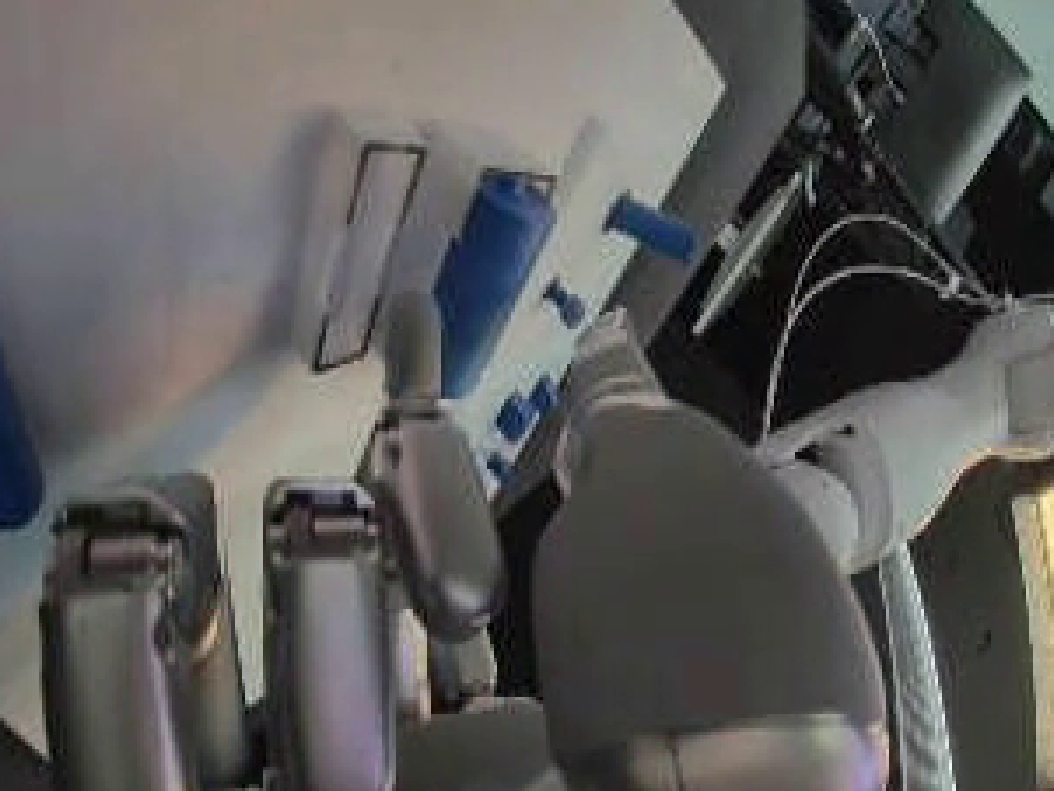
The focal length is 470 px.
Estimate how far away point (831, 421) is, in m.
0.332
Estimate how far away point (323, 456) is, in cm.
17.6
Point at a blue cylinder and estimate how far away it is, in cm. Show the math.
Position in the image: (505, 225)
Edge pixels: (443, 267), (513, 300)
Apparent size = √((513 - 443)² + (300 - 267)²) = 77 px
Physical size ≈ 2.2 cm
Distance = focal length · physical size / apparent size = 470 · 2.2 / 77 = 13.4 cm
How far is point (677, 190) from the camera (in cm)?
32.5
